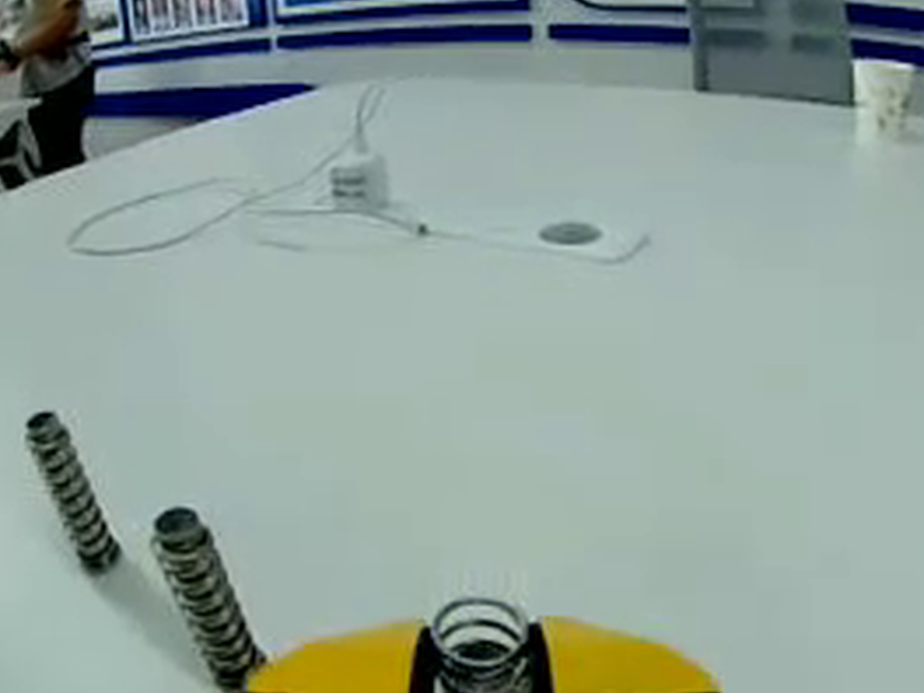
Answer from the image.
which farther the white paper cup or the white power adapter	the white paper cup
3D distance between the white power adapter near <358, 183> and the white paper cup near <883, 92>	21.5 inches
